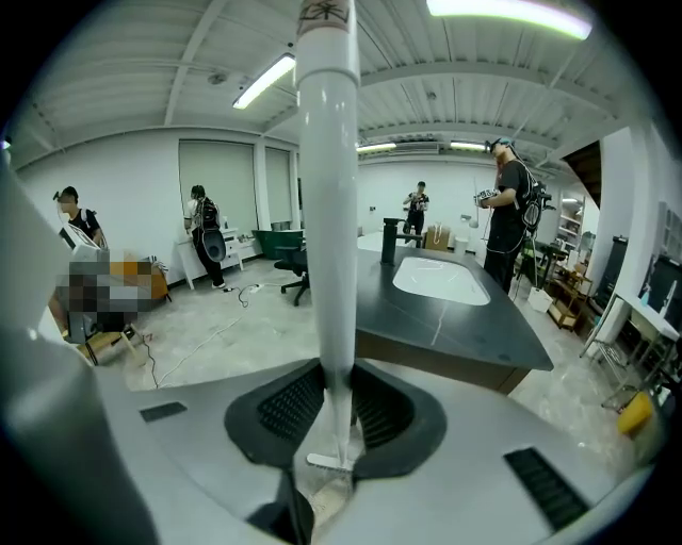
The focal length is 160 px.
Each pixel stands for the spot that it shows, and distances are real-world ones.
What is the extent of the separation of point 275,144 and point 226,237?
2387 millimetres

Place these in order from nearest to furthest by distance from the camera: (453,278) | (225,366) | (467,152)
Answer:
(453,278), (225,366), (467,152)

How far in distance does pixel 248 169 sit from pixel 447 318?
3.986 metres

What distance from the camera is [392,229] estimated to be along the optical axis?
55.6 centimetres

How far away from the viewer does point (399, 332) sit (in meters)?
0.273

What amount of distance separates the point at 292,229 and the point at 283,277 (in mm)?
2151

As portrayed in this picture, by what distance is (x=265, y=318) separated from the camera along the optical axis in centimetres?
146.6

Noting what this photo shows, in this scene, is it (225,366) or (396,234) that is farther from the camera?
(225,366)

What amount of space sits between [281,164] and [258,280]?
2898mm

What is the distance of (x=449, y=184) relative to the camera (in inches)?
131.57

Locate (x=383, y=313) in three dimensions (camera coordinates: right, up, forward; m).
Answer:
(0.088, -0.073, 0.328)

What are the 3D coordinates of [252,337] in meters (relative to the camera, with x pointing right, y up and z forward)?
(-0.759, -0.503, 1.229)

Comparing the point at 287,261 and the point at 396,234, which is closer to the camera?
the point at 396,234

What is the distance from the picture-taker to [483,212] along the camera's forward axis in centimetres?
308.7

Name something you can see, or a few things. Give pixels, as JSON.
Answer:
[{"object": "broom pole", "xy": [327, 212]}]

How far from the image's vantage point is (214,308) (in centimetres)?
159.8

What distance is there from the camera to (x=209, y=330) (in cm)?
126.5

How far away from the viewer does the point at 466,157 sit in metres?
2.722
